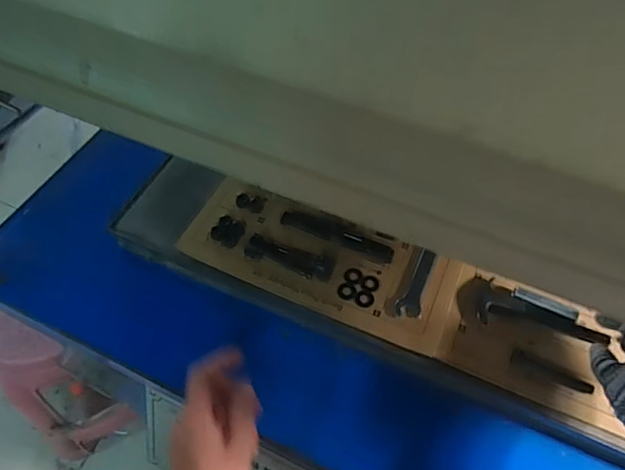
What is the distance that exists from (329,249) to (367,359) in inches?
5.36

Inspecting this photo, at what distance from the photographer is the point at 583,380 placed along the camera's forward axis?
471 millimetres

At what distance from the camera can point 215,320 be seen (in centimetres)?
55.9

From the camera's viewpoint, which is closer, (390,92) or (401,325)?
(390,92)

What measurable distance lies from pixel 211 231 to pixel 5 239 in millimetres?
329

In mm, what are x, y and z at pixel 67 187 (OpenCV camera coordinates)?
(-385, -74, 755)

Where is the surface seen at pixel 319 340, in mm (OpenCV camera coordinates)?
(8, 116, 525)

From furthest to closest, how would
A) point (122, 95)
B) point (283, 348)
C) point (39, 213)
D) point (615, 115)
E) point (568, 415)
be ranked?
point (39, 213), point (283, 348), point (568, 415), point (122, 95), point (615, 115)

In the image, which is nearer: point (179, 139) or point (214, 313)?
point (179, 139)

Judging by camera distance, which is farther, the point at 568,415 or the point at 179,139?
the point at 568,415

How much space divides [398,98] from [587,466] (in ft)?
1.54

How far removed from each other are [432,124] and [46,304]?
775 millimetres

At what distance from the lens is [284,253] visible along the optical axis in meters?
0.56

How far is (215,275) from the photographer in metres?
0.57

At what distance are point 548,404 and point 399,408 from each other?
0.469ft

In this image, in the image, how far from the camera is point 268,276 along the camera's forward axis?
0.55 metres

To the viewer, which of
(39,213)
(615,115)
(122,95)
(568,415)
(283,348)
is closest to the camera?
(615,115)

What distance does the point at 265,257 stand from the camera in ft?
1.84

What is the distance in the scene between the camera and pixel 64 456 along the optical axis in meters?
1.39

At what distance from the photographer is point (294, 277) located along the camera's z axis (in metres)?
0.55

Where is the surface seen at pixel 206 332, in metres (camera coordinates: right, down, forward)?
(-0.124, 0.114, 0.562)

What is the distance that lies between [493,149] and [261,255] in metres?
0.42

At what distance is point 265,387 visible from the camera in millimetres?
530
